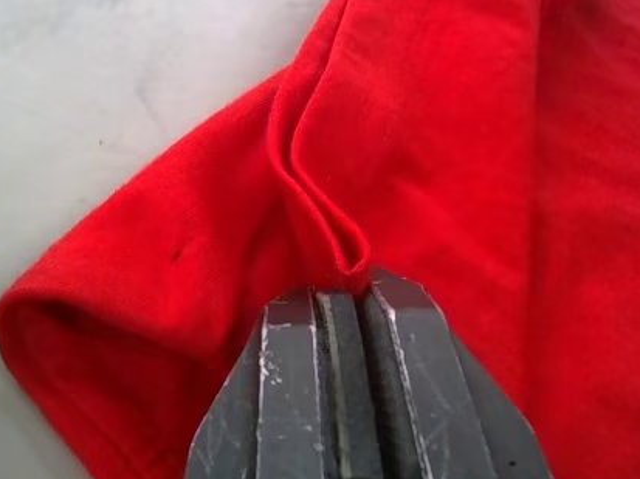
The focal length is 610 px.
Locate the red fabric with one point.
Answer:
[321,216]

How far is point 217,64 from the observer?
0.152m

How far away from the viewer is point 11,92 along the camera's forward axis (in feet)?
0.430

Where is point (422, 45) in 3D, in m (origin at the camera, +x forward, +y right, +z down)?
(0.146, 0.024, -0.045)

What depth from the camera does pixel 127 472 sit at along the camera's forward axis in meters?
0.084

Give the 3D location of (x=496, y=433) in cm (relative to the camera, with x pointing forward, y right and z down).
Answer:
(6.1, 1.7, 1.9)

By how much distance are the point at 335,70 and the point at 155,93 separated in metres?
0.043

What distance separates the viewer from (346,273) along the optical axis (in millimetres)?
90

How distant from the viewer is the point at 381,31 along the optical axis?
0.472ft

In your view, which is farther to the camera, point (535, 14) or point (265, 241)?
point (535, 14)

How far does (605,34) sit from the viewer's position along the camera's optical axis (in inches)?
7.23

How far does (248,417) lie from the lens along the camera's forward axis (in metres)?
0.063

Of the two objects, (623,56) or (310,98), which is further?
(623,56)

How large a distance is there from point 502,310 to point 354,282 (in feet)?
0.100

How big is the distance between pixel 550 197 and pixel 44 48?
0.395 ft

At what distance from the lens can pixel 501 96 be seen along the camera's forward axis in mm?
140

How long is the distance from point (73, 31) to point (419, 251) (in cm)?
10.2

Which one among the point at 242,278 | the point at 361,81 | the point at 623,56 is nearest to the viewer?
the point at 242,278
